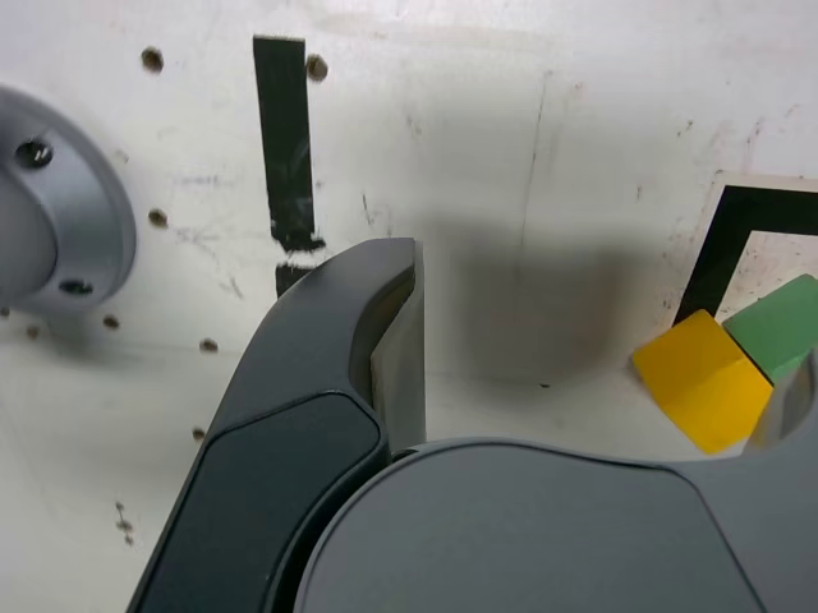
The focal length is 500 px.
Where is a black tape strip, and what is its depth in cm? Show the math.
Position in the image: (279, 56)
Endpoints: (277, 39), (299, 251)
Size in the image = √((299 - 277)² + (251 - 39)²) = 213 px
True size ≈ 8.5 cm
Distance = focal length · true size / size in the image = 500 · 8.5 / 213 = 20.0 cm
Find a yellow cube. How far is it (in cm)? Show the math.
Position in the image: (694, 369)
Endpoints: (667, 414), (741, 351)
Size in the image = √((741 - 667)² + (414 - 351)²) = 97 px
True size ≈ 4.0 cm
Distance = focal length · true size / size in the image = 500 · 4.0 / 97 = 20.6 cm
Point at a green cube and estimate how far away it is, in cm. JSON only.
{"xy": [776, 328], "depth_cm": 21.1}
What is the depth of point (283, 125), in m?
0.198
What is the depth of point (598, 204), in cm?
20.6
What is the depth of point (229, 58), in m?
0.187
